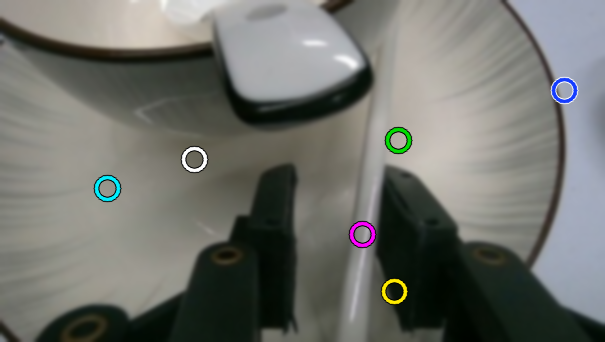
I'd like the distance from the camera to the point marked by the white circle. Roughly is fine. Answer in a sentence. Its depth is about 13 cm.
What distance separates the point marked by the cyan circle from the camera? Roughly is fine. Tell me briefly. Close to 13 cm.
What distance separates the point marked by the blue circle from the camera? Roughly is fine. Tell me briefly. About 15 cm from the camera.
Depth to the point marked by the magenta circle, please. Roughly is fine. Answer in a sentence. It's about 8 cm away.
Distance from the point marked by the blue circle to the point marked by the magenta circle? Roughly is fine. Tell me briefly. Close to 12 cm.
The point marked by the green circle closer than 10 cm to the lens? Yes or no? no
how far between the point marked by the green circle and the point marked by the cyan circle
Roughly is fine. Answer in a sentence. It's about 10 cm.
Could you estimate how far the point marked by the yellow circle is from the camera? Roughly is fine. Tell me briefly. 8 cm.
